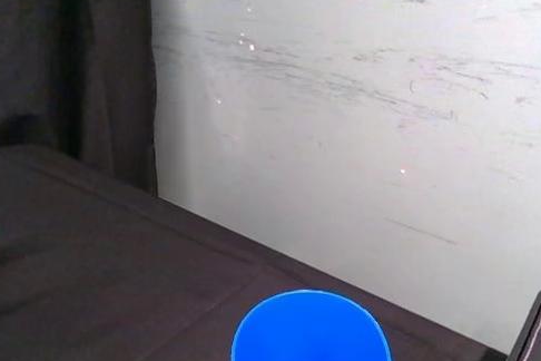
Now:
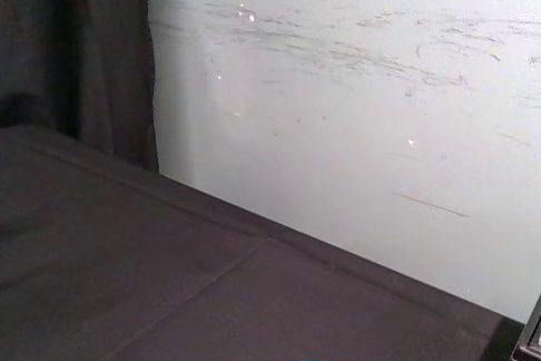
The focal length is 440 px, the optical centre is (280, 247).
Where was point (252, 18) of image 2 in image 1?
[252, 47]
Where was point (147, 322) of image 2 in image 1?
[147, 349]
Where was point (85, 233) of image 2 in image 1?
[87, 257]
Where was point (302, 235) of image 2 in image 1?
[297, 263]
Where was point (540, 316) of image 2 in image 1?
[519, 355]
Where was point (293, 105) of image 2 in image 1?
[290, 131]
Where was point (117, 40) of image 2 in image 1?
[120, 64]
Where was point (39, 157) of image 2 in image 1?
[42, 178]
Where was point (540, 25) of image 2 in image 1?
[525, 68]
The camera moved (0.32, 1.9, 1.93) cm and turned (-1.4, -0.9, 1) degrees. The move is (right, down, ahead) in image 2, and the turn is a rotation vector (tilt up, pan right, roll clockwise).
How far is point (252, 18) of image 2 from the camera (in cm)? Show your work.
Same point in image 1: (252, 47)
Lens distortion: small
With the camera's turn undone = (252, 47) rotated by (1.4, 0.9, -1) degrees = (255, 35)
Disparity in y = 35 − 18 = 17 px
Pixels from centre = 35 − 247 = -212 px
Depth = (focal length × move down − pixels from centre × move ahead) ÷ disparity = (440 × 1.9 − (-212) × 1.93) ÷ 17 = (836 − (-409.16)) ÷ 17 = 1245.16 ÷ 17 = 73.2 cm
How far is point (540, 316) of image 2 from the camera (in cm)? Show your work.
Same point in image 1: (519, 355)
Lens distortion: small
With the camera's turn undone = (519, 355) rotated by (1.4, 0.9, -1) degrees = (528, 340)
Disparity in y = 340 − 316 = 24 px
Pixels from centre = 340 − 247 = 93 px
Depth = (focal length × move down − pixels from centre × move ahead) ÷ disparity = (440 × 1.9 − 93 × 1.93) ÷ 24 = (836 − 179.49) ÷ 24 = 656.51 ÷ 24 = 27.4 cm
